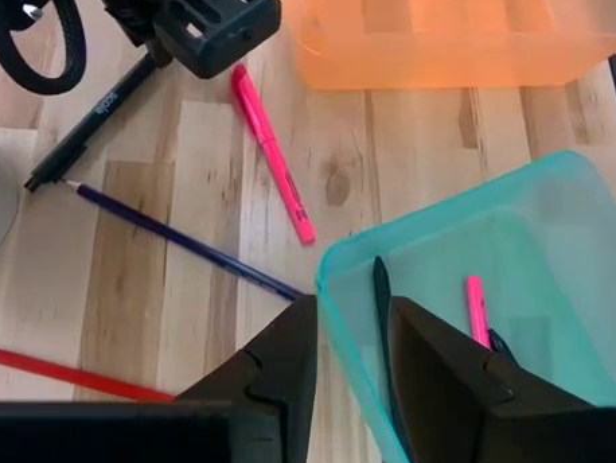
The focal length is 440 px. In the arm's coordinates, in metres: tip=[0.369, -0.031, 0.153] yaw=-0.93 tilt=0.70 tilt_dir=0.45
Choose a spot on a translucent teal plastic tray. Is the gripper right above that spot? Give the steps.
Translucent teal plastic tray: pixel (587, 198)
Going straight down, the gripper lands at: (296, 362)
Error right in the image ≈ 0.179 m
Error up in the image ≈ 0.097 m
Image right, in the arm's axes = (cos(yaw), sin(yaw)) = (cos(-0.93), sin(-0.93)) = (0.598, -0.802)
Image up, in the arm's axes = (-sin(yaw), cos(yaw)) = (0.802, 0.598)
Move = error right · image right + error up · image up = 0.179 · (0.598, -0.802) + 0.097 · (0.802, 0.598) = (0.185, -0.086) m
Target = tip + move = (0.369, -0.031) + (0.185, -0.086) = (0.554, -0.117) m
Length of the move = √(0.185² + (-0.086)²) = 0.204 m
Lined up (within 0.02 m)? 0.204 ≥ 0.02, so no
